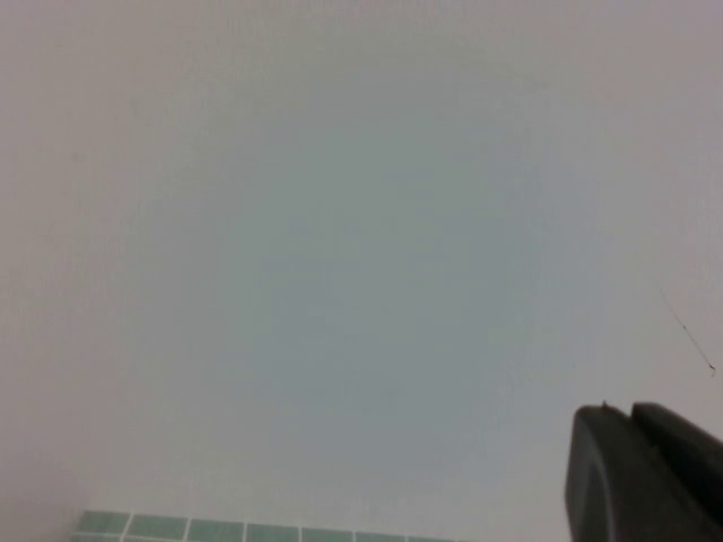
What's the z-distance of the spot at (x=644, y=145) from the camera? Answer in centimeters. 51 centimeters
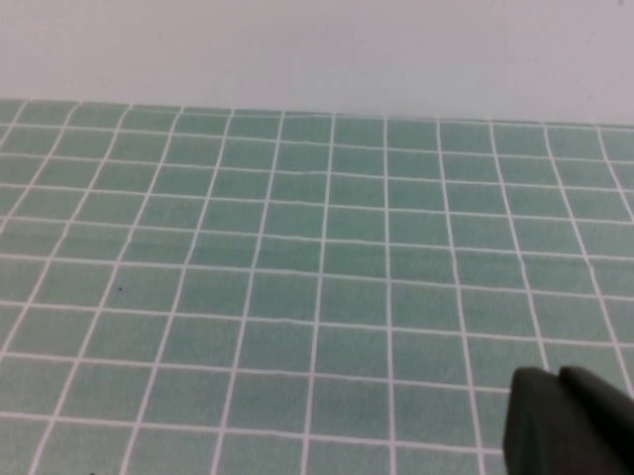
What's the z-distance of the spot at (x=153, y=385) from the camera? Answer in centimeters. 36 centimeters
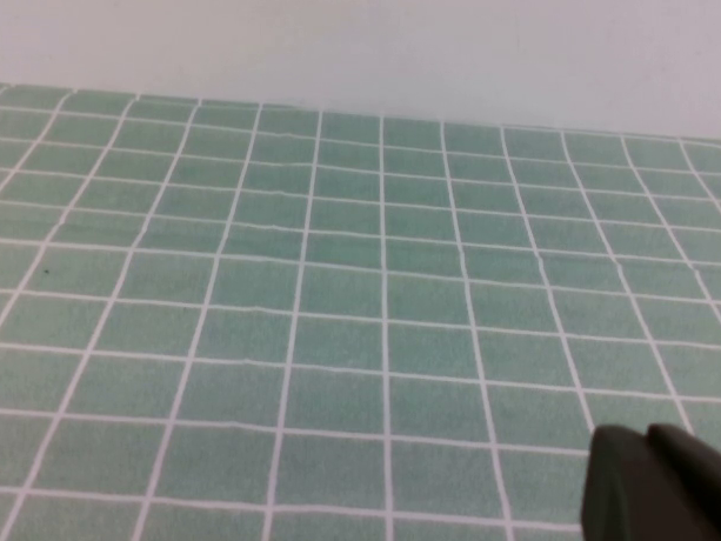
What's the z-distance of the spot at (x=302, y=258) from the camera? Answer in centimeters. 42 centimeters
